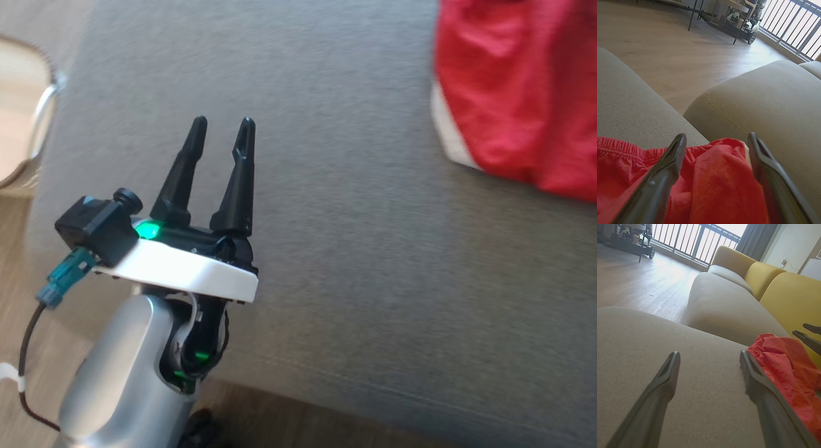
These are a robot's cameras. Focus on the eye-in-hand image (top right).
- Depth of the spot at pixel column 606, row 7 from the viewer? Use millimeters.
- 1434 millimeters
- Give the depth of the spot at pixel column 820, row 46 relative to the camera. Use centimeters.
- 247.2 centimeters
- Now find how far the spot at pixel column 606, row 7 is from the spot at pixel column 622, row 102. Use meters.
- 1.719 meters
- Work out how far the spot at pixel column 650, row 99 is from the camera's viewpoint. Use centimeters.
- 31.7 centimeters
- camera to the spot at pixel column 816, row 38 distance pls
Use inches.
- 97.7 inches
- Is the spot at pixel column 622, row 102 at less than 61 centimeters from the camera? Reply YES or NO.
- YES
